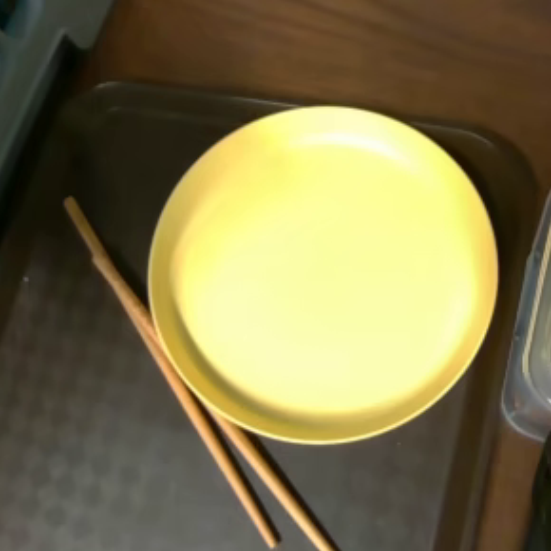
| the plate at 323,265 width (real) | 186 millimeters |
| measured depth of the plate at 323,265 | 348 millimeters |
